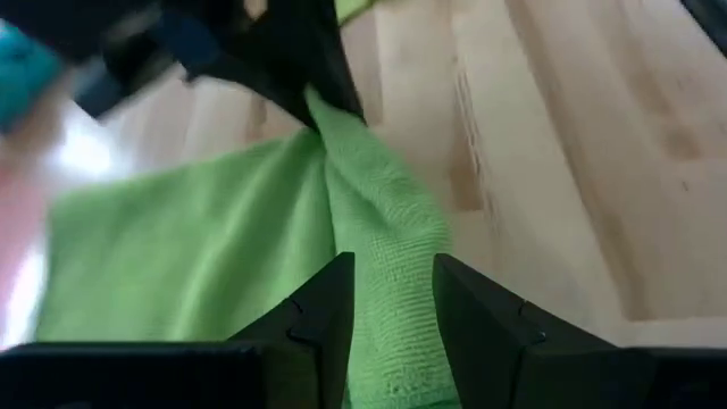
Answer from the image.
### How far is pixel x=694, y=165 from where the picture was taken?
169 millimetres

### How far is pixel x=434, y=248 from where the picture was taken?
144 millimetres

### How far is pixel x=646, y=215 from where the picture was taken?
162 millimetres

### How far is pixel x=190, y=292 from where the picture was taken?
174 millimetres

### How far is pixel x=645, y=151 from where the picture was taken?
176 millimetres

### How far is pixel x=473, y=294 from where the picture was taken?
77 millimetres

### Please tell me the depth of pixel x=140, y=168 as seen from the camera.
229 millimetres

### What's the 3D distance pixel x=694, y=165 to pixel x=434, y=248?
133 millimetres

